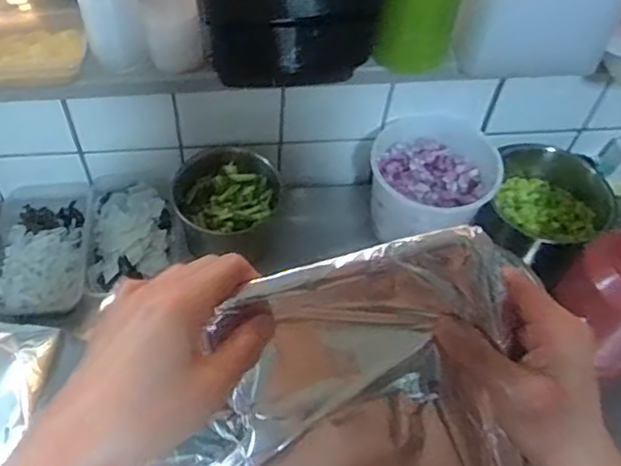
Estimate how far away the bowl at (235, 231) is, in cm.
93.0
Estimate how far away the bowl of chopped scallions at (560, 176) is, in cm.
91.9
